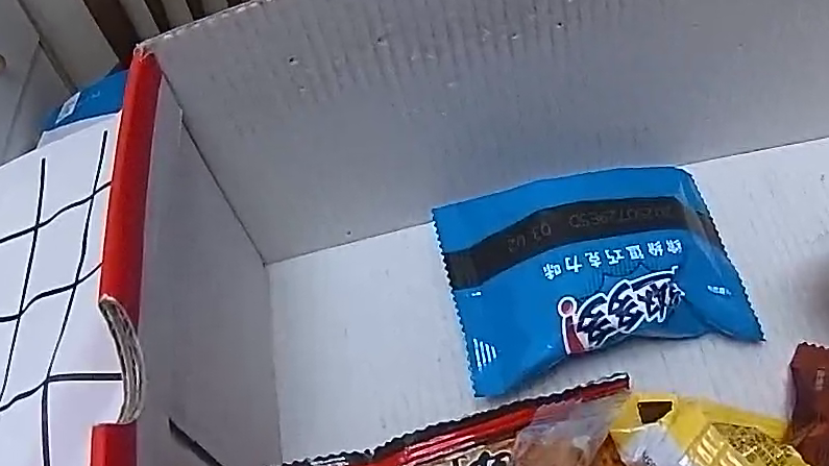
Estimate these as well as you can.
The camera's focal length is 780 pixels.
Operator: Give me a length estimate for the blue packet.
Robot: 8.7 cm
